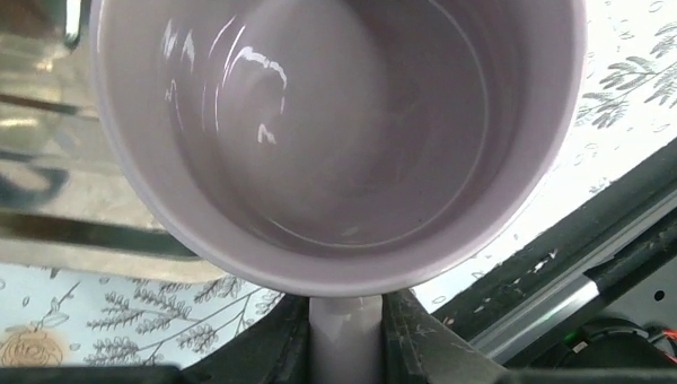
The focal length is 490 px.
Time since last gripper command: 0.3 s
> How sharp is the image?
Slightly soft and grainy
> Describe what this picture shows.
A gripper holds a pale lilac cup by its handle above a white surface with a leafy print, with a shiny metal tray on the left.
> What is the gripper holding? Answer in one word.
Cup
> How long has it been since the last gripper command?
0.3 s
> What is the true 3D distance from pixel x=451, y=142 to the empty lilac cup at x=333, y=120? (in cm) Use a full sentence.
A string stretched from pixel x=451, y=142 to the empty lilac cup at x=333, y=120 would measure 3.3cm.
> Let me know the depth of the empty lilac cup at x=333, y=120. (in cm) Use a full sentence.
The distance from the camera to the empty lilac cup at x=333, y=120 is 13.7cm.
